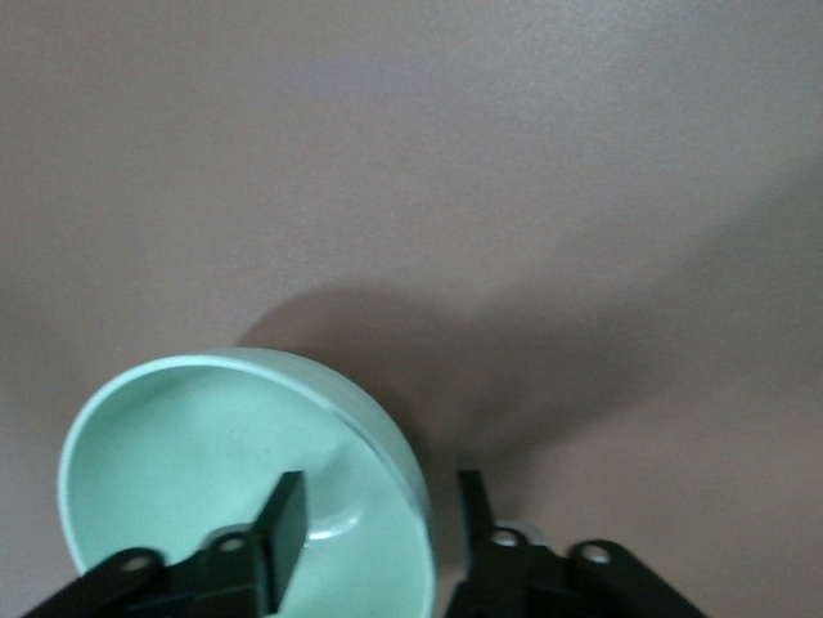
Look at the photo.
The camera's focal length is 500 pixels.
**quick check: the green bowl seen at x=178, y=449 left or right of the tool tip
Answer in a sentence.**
The green bowl seen at x=178, y=449 lies to the gripper's left.

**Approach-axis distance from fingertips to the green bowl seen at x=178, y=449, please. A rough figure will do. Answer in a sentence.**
In the pointing direction, the distance still to close between the jaws and the green bowl seen at x=178, y=449 is 1 in.

